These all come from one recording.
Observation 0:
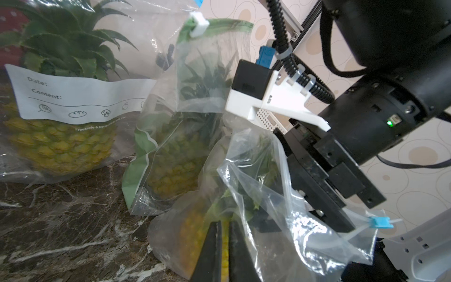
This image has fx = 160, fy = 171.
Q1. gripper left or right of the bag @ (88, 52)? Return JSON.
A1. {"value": "right"}

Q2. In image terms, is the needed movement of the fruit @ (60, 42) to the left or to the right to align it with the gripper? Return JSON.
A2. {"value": "right"}

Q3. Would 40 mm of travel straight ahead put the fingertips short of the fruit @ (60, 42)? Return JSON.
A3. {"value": true}

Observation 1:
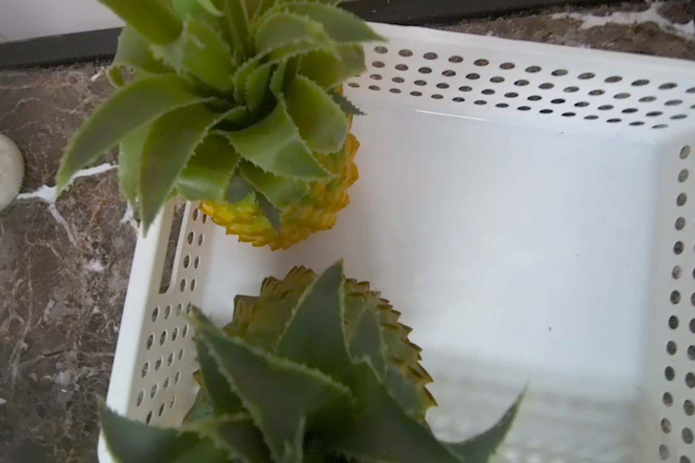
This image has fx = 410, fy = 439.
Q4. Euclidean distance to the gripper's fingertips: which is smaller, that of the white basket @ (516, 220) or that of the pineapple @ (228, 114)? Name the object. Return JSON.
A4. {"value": "pineapple"}

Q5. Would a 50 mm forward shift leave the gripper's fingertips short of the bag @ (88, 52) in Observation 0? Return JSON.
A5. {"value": true}

